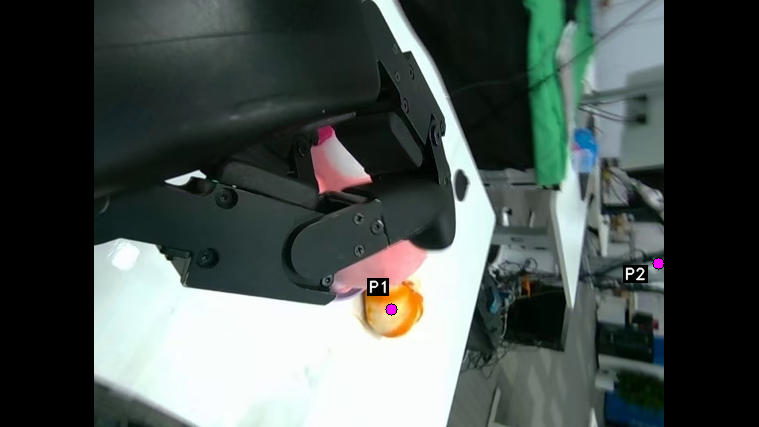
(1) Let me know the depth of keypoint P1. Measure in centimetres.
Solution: 46 cm.
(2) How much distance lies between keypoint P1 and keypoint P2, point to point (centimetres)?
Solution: 277 cm.
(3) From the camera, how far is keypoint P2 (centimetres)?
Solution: 253 cm.
